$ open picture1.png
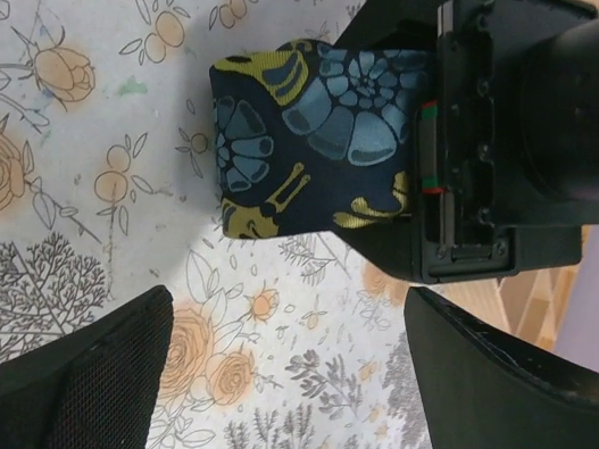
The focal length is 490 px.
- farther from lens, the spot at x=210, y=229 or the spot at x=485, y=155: the spot at x=210, y=229
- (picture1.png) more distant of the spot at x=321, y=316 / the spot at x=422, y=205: the spot at x=321, y=316
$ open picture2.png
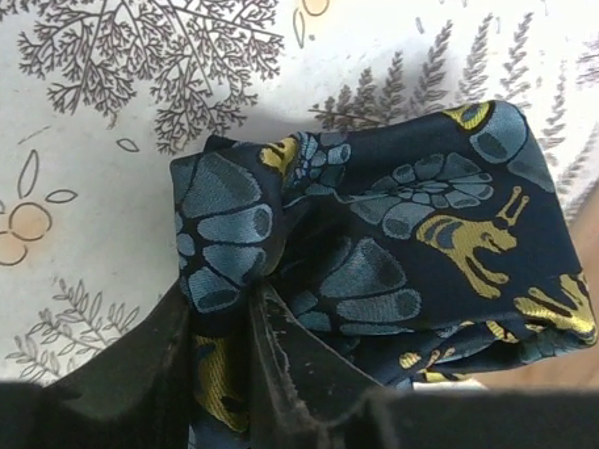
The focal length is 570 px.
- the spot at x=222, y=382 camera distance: 5 inches
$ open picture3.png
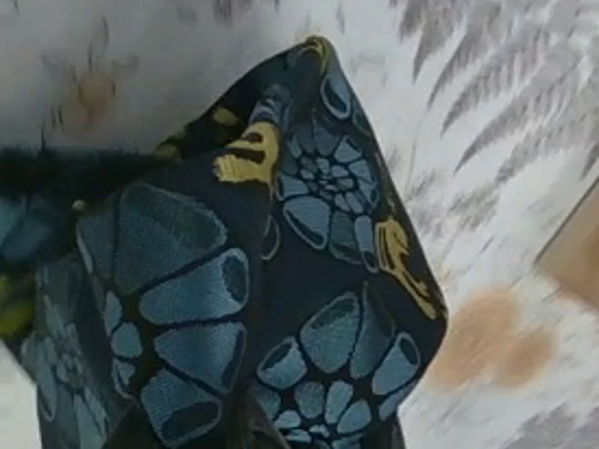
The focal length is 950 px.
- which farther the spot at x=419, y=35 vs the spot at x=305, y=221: the spot at x=419, y=35
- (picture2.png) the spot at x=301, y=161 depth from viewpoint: 6 inches
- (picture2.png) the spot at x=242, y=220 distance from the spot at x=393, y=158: 2 inches
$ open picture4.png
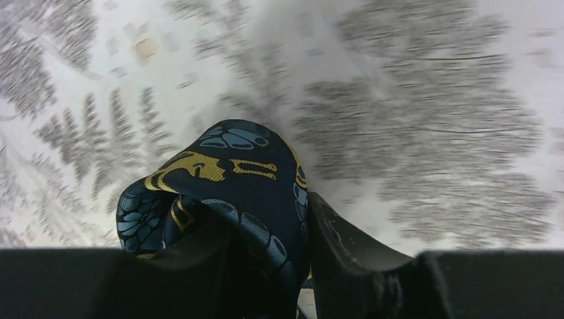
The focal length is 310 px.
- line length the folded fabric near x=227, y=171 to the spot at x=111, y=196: 5 inches
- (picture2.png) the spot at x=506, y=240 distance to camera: 5 inches
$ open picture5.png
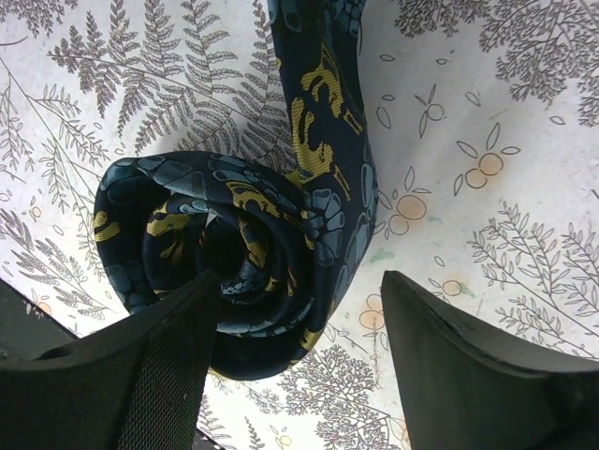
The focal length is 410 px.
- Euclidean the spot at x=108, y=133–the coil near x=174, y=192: 3 inches
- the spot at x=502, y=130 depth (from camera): 6 inches
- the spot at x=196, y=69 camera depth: 7 inches
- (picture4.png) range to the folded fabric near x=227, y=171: 4 inches
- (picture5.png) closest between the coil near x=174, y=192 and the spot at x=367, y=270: the coil near x=174, y=192
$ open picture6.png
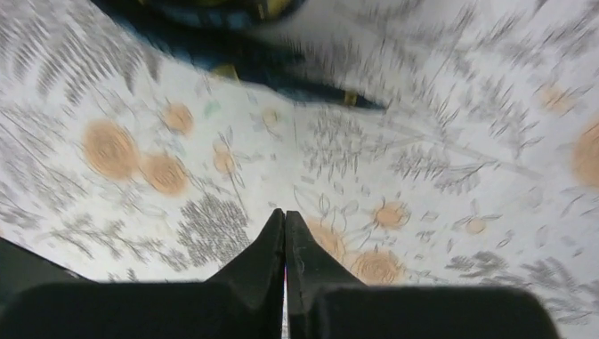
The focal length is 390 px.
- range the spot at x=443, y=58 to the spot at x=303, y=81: 3 inches
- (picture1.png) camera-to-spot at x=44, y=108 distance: 6 inches
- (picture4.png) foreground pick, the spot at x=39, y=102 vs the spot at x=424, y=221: the spot at x=424, y=221
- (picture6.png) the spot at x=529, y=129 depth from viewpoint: 8 inches
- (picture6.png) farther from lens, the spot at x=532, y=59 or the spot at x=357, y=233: the spot at x=357, y=233
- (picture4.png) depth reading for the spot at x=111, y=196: 7 inches
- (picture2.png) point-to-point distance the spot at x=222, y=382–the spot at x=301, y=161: 2 inches
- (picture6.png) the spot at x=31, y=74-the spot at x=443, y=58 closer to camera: the spot at x=443, y=58
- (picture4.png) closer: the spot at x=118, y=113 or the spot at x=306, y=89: the spot at x=306, y=89
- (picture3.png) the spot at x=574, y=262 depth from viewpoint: 14 inches
